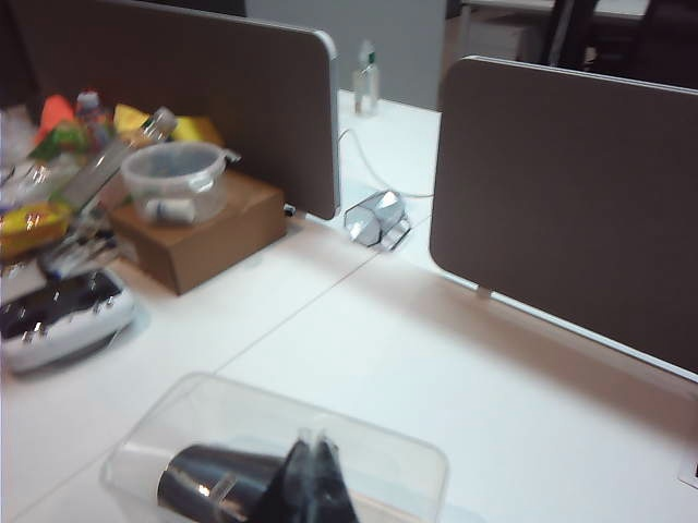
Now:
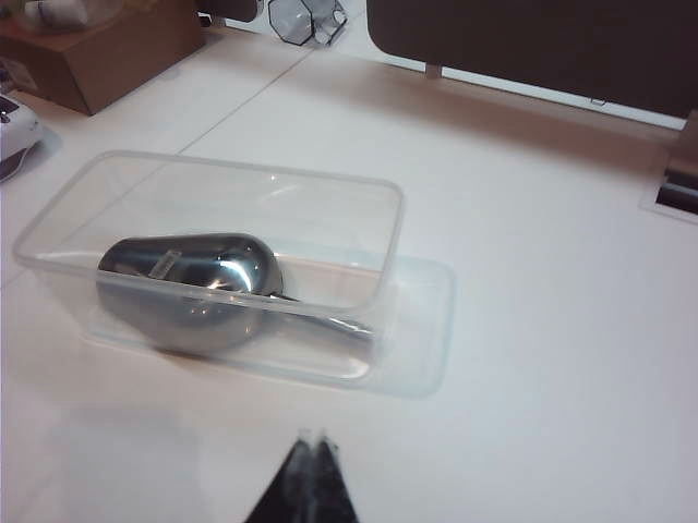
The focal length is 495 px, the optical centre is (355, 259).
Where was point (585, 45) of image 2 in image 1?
[627, 307]
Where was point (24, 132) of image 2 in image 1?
[121, 317]
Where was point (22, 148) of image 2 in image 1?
[116, 329]
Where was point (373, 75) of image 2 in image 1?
[429, 287]
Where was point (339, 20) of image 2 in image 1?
[404, 227]
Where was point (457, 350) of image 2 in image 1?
out of view
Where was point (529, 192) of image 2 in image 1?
[570, 444]
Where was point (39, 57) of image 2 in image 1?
[148, 246]
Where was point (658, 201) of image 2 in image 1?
[695, 474]
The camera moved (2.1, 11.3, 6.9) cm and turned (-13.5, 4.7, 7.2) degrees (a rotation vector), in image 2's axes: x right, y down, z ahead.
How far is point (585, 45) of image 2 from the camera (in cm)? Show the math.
Same point in image 1: (627, 307)
Lens distortion: small
With the camera's turn undone = (627, 307) rotated by (13.5, -4.7, -7.2) degrees = (576, 159)
Parallax in y = 159 − 45 = 114 px
Pixels from centre = 159 − 259 = -100 px
Depth = (focal length × move down − pixels from centre × move ahead) / parallax = (495 × 11.3 − (-100) × 6.9) / 114 = (5593.5 − (-690)) / 114 = 6283.5 / 114 = 55.1 cm
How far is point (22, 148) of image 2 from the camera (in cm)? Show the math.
Same point in image 1: (116, 329)
Lens distortion: small
With the camera's turn undone = (116, 329) rotated by (13.5, -4.7, -7.2) degrees = (71, 245)
Parallax in y = 245 − 148 = 97 px
Pixels from centre = 245 − 259 = -14 px
Depth = (focal length × move down − pixels from centre × move ahead) / parallax = (495 × 11.3 − (-14) × 6.9) / 97 = (5593.5 − (-96.6)) / 97 = 5690.1 / 97 = 58.7 cm
